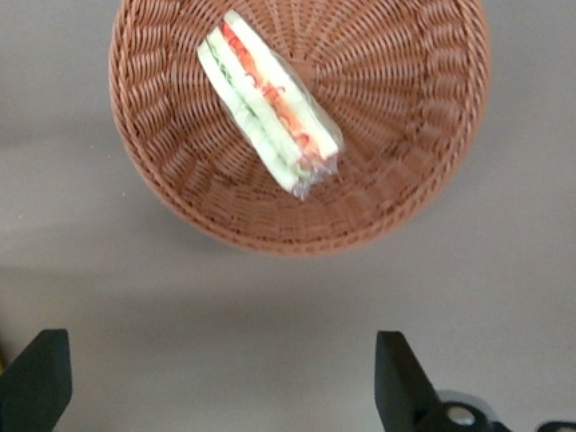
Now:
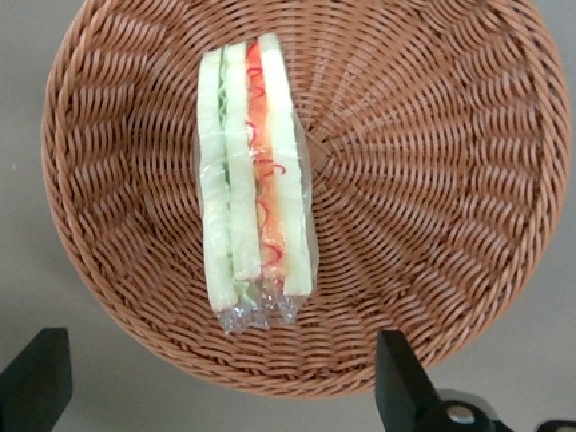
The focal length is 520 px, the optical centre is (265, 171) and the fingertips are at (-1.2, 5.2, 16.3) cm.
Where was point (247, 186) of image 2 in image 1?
[267, 110]
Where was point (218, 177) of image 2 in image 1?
[247, 116]
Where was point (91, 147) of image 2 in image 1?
[164, 150]
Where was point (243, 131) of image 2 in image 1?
[247, 80]
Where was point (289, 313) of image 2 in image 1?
[332, 169]
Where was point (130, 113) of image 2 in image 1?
[174, 115]
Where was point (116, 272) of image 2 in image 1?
[225, 218]
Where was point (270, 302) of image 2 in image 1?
[316, 167]
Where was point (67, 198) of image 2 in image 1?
[168, 187]
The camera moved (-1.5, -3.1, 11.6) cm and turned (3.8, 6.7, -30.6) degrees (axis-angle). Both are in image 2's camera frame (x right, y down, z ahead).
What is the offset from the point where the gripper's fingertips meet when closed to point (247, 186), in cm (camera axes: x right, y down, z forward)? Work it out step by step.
In image 1: (267, 110)
Lens distortion: small
With the camera's turn undone = (267, 110) rotated by (-3.8, -6.7, 30.6) degrees = (231, 137)
Shift in y = 137 - 186 = -49 px
Pixels from centre = 137 - 171 = -34 px
Depth = (focal length · move down - pixels from centre · move ahead) / shift = (520 · (-3.1) - (-34) · 11.6) / (-49) = (-1612 - (-394.4)) / (-49) = -1217.6 / (-49) = 24.8 cm
Right of the camera = (x - centre x) · depth / focal length = (247 - 265) · 24.8 / 520 = -0.9 cm
Down from the camera = (y - centre y) · depth / focal length = (186 - 171) · 24.8 / 520 = 0.7 cm
From the fingertips = (right, down, depth) - fingertips = (-0.9, 0.7, 24.8) - (-1.2, 5.2, 16.3) = (0.3, -4.5, 8.5) cm
Would closing now pinch that exact spot? no
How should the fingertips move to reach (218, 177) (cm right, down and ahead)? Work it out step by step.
In image 1: (247, 116)
Lens distortion: small
With the camera's turn undone = (247, 116) rotated by (-3.8, -6.7, 30.6) degrees = (210, 131)
Shift in y = 131 - 177 = -46 px
Pixels from centre = 131 - 171 = -40 px
Depth = (focal length · move down - pixels from centre · move ahead) / shift = (520 · (-3.1) - (-40) · 11.6) / (-46) = (-1612 - (-464)) / (-46) = -1148 / (-46) = 25.0 cm
Right of the camera = (x - centre x) · depth / focal length = (218 - 265) · 25.0 / 520 = -2.3 cm
Down from the camera = (y - centre y) · depth / focal length = (177 - 171) · 25.0 / 520 = 0.3 cm
From the fingertips = (right, down, depth) - fingertips = (-2.3, 0.3, 25.0) - (-1.2, 5.2, 16.3) = (-1.1, -4.9, 8.7) cm
Would closing now pinch that exact spot? no
